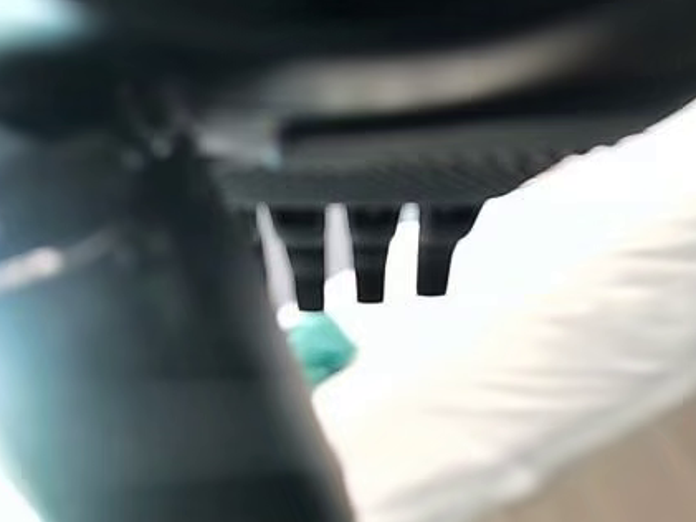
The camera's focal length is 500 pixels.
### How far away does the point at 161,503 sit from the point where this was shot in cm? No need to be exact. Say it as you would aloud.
Seven centimetres

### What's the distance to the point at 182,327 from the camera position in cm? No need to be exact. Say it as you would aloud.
Six centimetres

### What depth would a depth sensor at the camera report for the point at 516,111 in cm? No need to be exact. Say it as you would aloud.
Six centimetres

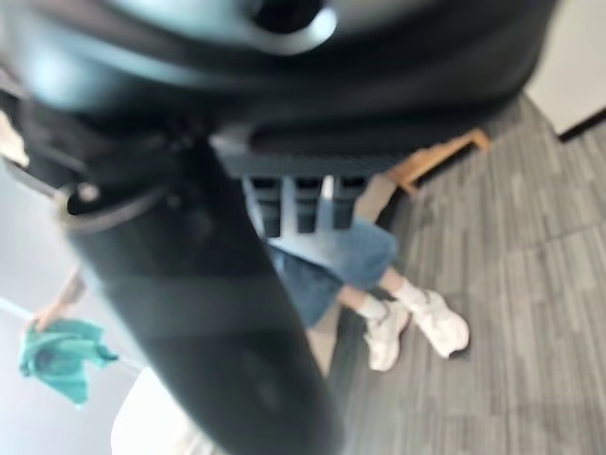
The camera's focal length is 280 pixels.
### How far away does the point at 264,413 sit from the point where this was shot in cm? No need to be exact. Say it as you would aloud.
Eight centimetres

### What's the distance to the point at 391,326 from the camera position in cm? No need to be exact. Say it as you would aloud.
One hundred six centimetres

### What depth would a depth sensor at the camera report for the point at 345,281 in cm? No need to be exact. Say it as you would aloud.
Eighty-six centimetres

